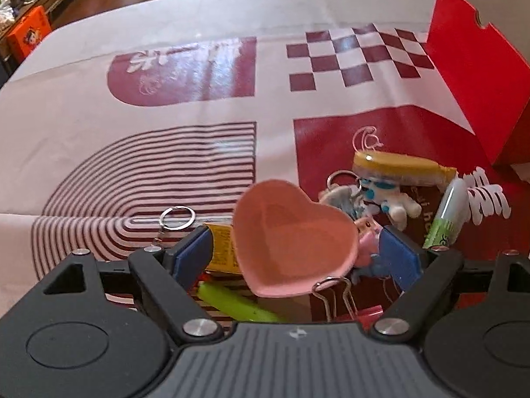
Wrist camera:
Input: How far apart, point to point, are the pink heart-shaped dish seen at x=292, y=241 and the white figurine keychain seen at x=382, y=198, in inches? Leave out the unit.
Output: 3
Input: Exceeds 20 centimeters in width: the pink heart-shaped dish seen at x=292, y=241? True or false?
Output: false
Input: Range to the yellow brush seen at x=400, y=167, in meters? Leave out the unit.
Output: 0.23
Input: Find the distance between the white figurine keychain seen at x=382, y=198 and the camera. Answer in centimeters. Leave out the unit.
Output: 24
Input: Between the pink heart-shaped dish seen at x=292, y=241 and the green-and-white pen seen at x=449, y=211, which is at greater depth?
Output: green-and-white pen
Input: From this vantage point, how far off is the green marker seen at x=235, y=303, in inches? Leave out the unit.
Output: 8
